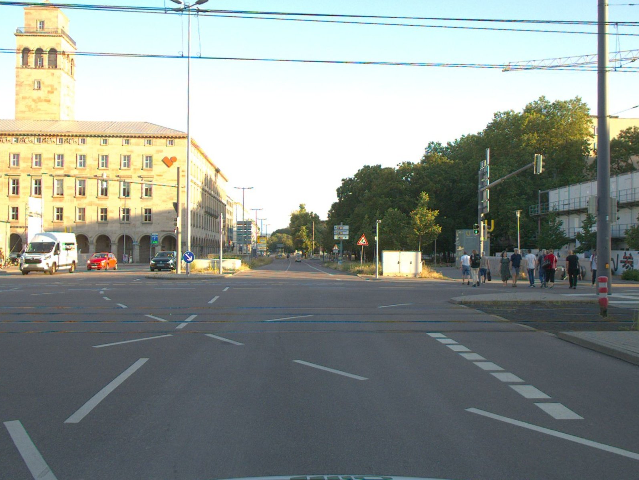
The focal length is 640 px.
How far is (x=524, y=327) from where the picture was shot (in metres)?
12.1

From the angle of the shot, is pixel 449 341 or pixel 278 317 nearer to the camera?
pixel 449 341

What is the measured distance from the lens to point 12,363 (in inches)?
318

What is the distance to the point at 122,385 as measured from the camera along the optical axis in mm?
6818

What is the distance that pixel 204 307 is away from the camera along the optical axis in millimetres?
16019

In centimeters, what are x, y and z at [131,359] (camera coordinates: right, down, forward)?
(-247, 149, 843)

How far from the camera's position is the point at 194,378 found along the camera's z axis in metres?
7.22

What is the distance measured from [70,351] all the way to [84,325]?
321cm

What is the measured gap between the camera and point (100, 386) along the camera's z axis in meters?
6.80

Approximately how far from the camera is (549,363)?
27.1ft

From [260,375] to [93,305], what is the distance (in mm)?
10429

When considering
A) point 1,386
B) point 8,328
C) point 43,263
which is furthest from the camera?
point 43,263

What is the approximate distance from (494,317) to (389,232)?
4516 centimetres

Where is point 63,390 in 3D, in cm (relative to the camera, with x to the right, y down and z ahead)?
(-262, 147, 656)

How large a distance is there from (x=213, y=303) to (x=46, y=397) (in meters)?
11.5

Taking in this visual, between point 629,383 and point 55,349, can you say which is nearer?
point 629,383

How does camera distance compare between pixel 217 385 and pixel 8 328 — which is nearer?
pixel 217 385

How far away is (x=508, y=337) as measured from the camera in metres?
10.7

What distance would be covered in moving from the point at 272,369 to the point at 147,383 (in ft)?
4.96

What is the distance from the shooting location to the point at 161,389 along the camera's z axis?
6631mm

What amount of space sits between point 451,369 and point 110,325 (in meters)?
7.04

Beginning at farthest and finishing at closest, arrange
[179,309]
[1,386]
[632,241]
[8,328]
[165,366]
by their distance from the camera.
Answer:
[632,241], [179,309], [8,328], [165,366], [1,386]

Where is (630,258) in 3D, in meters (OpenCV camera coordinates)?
(25.69, 1.44, 53.77)
